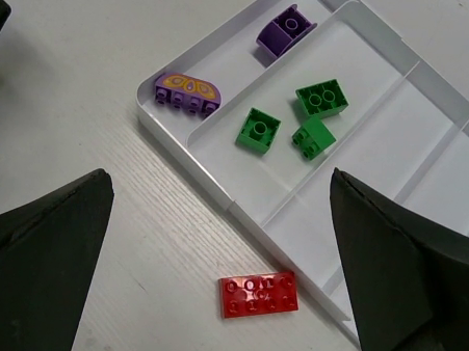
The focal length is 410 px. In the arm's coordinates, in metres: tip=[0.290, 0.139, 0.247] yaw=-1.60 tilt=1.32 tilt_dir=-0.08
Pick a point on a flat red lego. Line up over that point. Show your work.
Flat red lego: pixel (258, 296)
Going straight down, the gripper lands at: (179, 259)
Error right in the picture ~ 0.066 m
Error up in the picture ~ -0.030 m
Picture right, in the arm's axes = (cos(yaw), sin(yaw)) = (cos(-1.60), sin(-1.60)) = (-0.029, -1.000)
Picture up, in the arm's axes = (-sin(yaw), cos(yaw)) = (1.000, -0.029)
Move = error right * picture right + error up * picture up = 0.066 * (-0.029, -1.000) + (-0.030) * (1.000, -0.029) = (-0.032, -0.065) m
Goal = tip + move = (0.290, 0.139) + (-0.032, -0.065) = (0.258, 0.074) m
Distance to move = sqrt((-0.032)**2 + (-0.065)**2) = 0.072 m
Lined up before the move (within 0.02 m)? 0.072 >= 0.02, so no
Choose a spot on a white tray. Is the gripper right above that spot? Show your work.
White tray: pixel (445, 181)
Going straight down, the gripper lands at: (179, 259)
Error right in the picture ~ 0.276 m
Error up in the picture ~ 0.088 m
Picture right, in the arm's axes = (cos(yaw), sin(yaw)) = (cos(-1.60), sin(-1.60)) = (-0.029, -1.000)
Picture up, in the arm's axes = (-sin(yaw), cos(yaw)) = (1.000, -0.029)
Move = error right * picture right + error up * picture up = 0.276 * (-0.029, -1.000) + 0.088 * (1.000, -0.029) = (0.080, -0.279) m
Goal = tip + move = (0.290, 0.139) + (0.080, -0.279) = (0.370, -0.140) m
Distance to move = sqrt(0.080**2 + (-0.279)**2) = 0.290 m
Lined up (within 0.02 m)? 0.290 >= 0.02, so no
